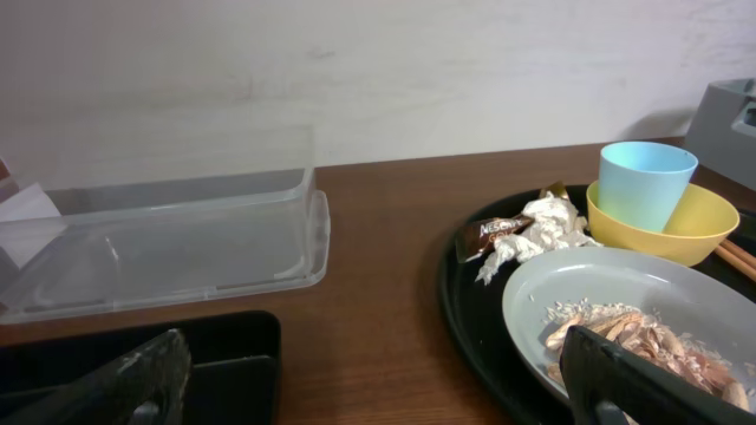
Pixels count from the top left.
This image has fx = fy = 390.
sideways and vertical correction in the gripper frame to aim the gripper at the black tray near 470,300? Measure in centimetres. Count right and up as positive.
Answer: +8, -15
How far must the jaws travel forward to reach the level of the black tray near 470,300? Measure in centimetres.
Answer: 20
